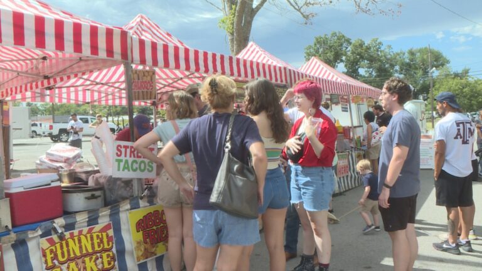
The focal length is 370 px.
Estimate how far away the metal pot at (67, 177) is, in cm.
410.5
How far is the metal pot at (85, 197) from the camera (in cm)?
333.4
